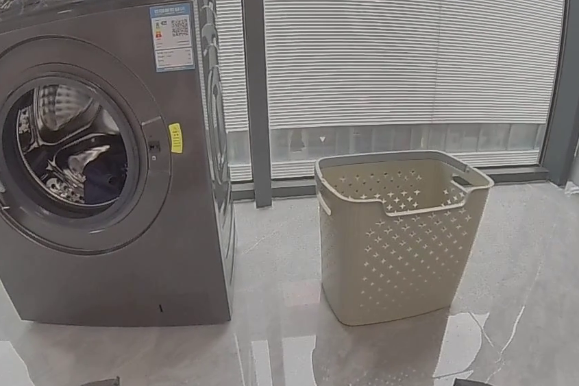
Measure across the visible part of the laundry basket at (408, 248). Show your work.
Actual size ≈ 42.4 cm
Opposite edges: (402, 151), (413, 315)
Size in the image = √((413 - 402)² + (315 - 151)²) = 164 px
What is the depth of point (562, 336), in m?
0.723
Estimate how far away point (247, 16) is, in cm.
110.1
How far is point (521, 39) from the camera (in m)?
1.326
